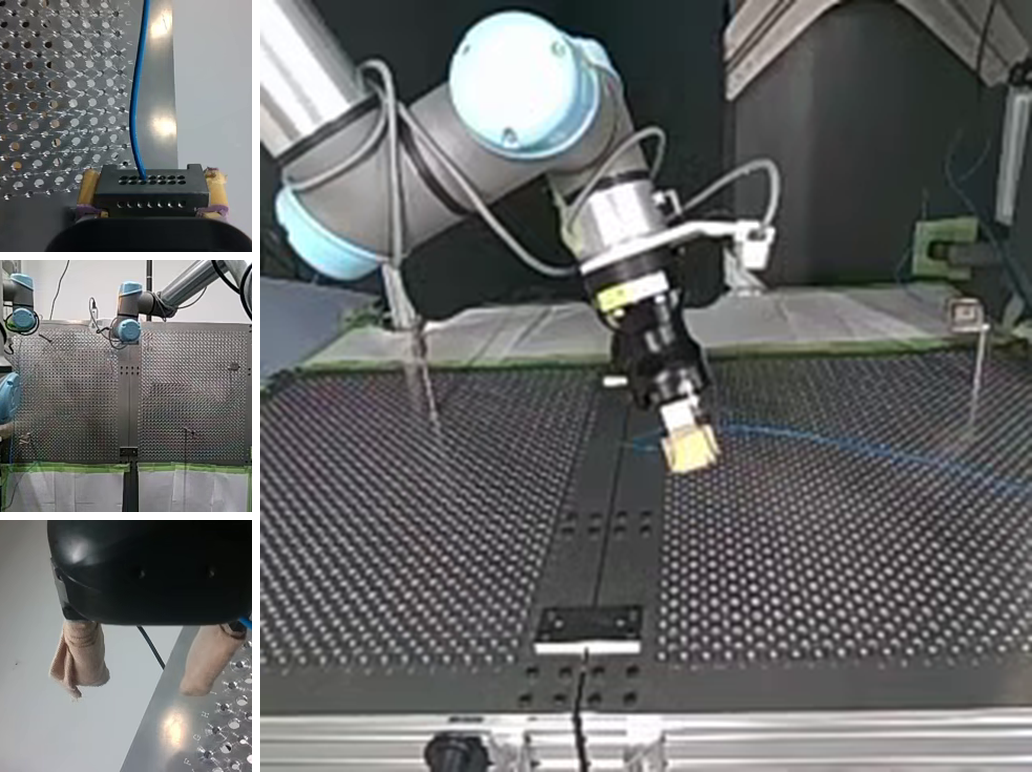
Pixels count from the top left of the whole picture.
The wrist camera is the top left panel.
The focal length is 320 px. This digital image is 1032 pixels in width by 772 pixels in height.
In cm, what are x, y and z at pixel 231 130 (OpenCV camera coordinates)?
(37.2, 1.6, 109.2)

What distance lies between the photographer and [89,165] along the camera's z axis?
341 millimetres

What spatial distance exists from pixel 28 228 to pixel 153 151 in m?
0.153

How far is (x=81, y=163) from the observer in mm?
340

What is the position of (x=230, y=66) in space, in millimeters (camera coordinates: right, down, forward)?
(364, -207, 1086)

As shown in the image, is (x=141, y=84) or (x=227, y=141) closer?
(x=141, y=84)

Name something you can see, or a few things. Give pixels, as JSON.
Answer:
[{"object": "black connector", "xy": [151, 200]}, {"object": "blue cable", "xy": [134, 105]}]

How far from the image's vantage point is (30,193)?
0.333 metres

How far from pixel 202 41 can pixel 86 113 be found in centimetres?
83.2

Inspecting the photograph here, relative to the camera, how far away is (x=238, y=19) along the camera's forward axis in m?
1.088

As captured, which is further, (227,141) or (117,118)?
(227,141)

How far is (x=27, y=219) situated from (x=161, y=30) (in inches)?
9.59

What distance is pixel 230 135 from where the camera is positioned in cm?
109.1

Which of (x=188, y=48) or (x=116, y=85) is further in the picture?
(x=188, y=48)

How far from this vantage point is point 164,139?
35.4 centimetres

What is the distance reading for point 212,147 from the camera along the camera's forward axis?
1.080 m

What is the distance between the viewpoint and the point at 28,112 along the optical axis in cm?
32.8

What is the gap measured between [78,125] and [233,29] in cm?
92.2
